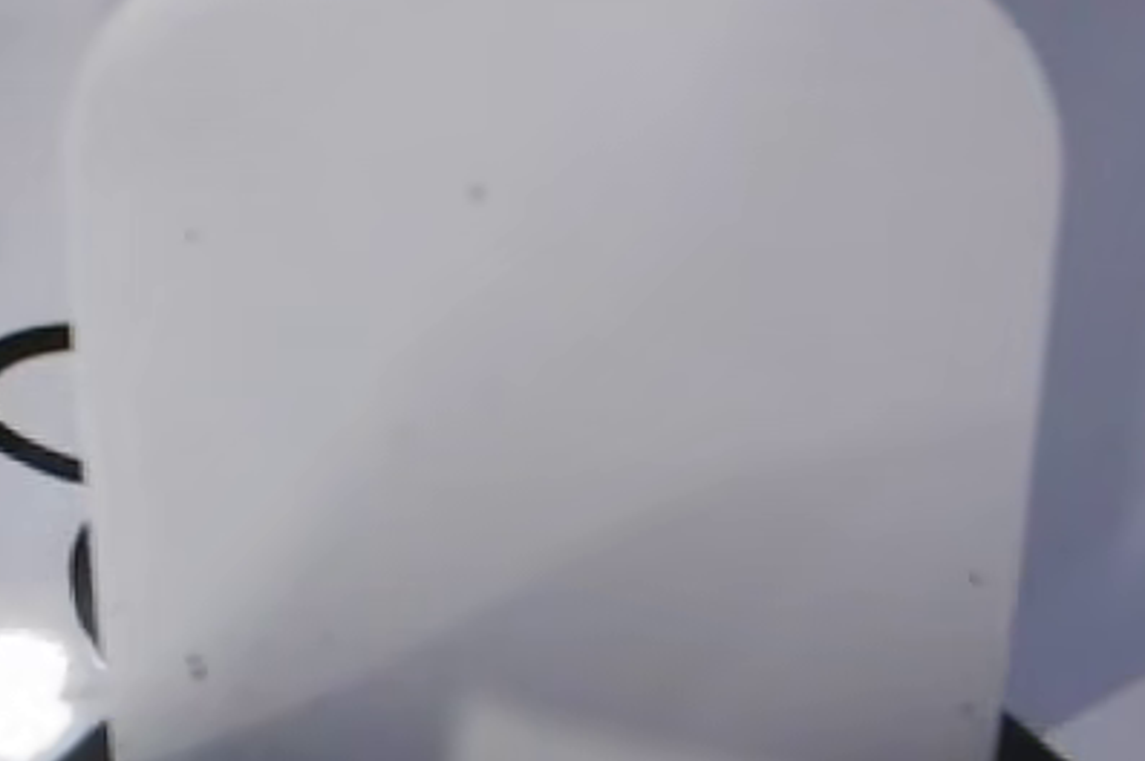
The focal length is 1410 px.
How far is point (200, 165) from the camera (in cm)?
8.8
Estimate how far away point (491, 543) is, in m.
0.095
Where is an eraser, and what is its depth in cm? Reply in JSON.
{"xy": [555, 422], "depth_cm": 9.3}
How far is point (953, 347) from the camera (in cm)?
9.1
